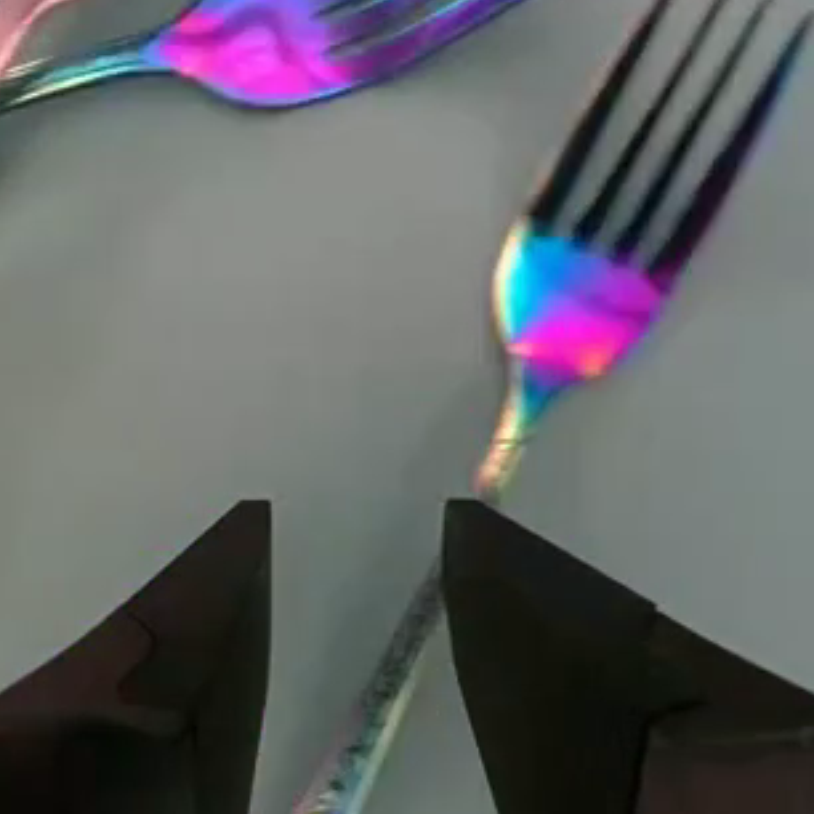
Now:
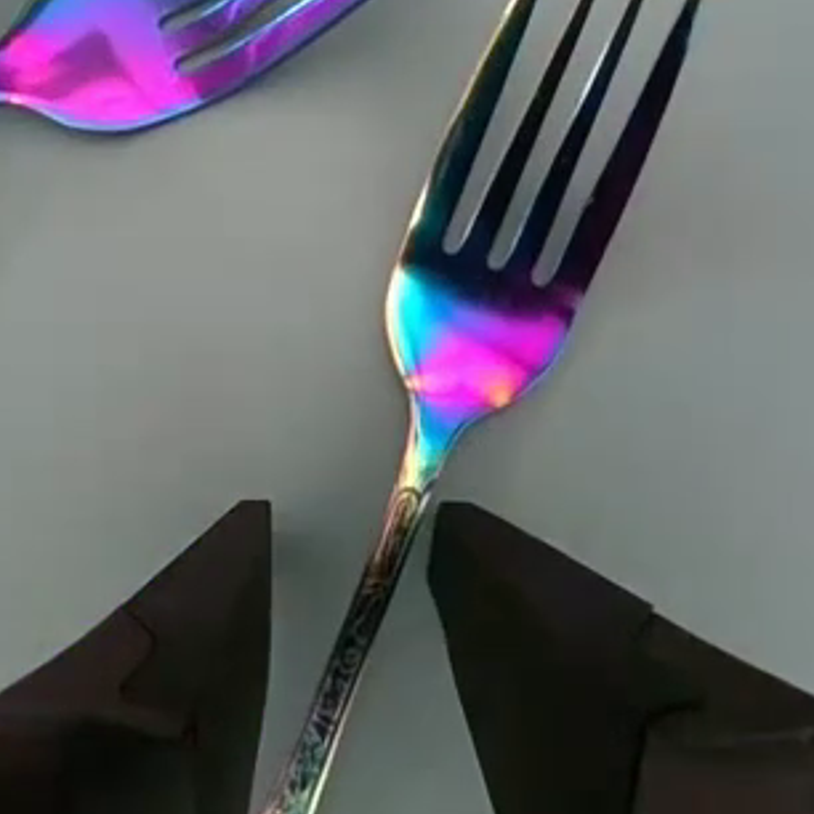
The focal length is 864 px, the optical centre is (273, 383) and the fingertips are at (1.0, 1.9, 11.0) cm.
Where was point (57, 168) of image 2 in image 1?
[214, 137]
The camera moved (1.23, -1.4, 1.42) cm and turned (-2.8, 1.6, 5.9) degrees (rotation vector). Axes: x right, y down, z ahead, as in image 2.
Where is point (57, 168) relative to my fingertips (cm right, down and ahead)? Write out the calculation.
In image 1: (214, 137)
Lens distortion: small
Corrected for the turn = (214, 137) rotated by (2.8, -1.6, -5.9) degrees = (161, 99)
Disparity in x = 161 - 57 = 104 px
Pixels from centre = 161 - 273 = -112 px
Depth = (focal length * move right - pixels from centre * move ahead) / disparity = (864 * 1.23 - (-112) * 1.42) / 104 = (1062.72 - (-159.04)) / 104 = 1221.76 / 104 = 11.7 cm
Right of the camera = (x - centre x) * depth / focal length = (57 - 273) * 11.7 / 864 = -2.9 cm
Down from the camera = (y - centre y) * depth / focal length = (168 - 383) * 11.7 / 864 = -2.9 cm
Offset = (right, down, depth) - fingertips = (-2.9, -2.9, 11.7) - (1.0, 1.9, 11.0) = (-3.9, -4.8, 0.7) cm
Between the fingers? no
